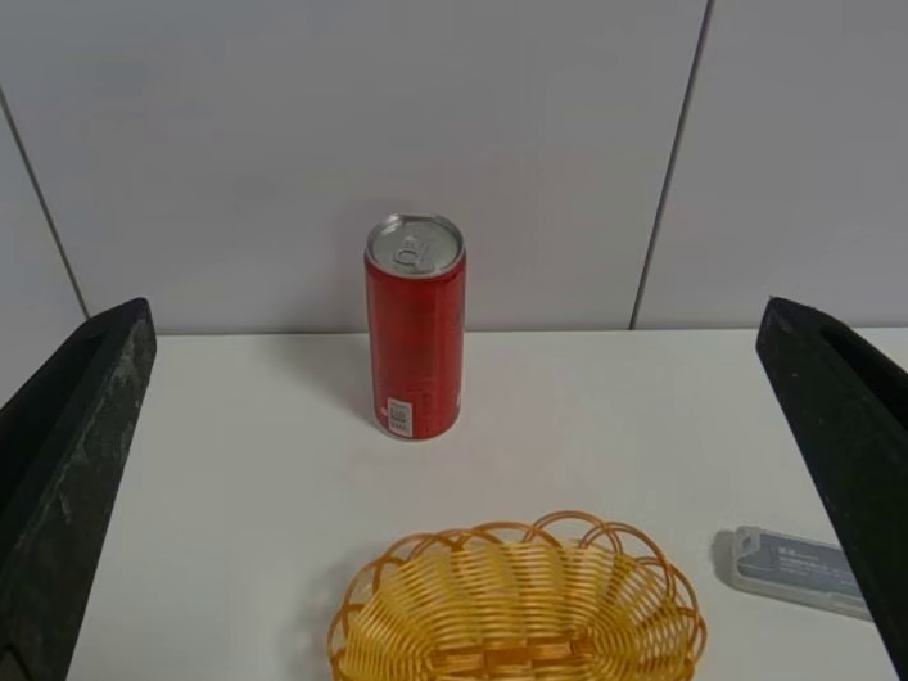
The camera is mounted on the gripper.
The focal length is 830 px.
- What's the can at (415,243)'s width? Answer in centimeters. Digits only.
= 5.3
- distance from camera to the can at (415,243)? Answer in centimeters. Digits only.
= 45.3
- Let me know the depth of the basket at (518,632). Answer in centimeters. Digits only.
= 42.8
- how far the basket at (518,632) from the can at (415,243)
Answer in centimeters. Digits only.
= 21.2
